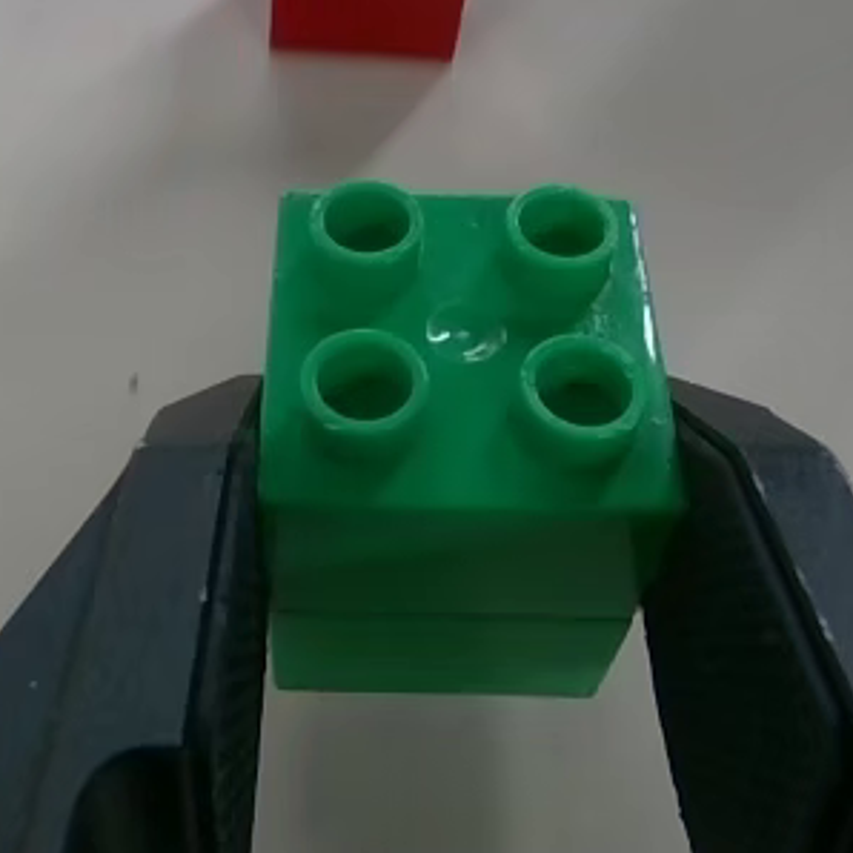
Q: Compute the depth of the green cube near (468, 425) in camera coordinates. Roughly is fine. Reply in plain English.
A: Along the camera's viewing axis, the green cube near (468, 425) is 8 cm out.
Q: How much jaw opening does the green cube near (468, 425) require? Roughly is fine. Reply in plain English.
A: Measured across, the green cube near (468, 425) comes to 3 cm.
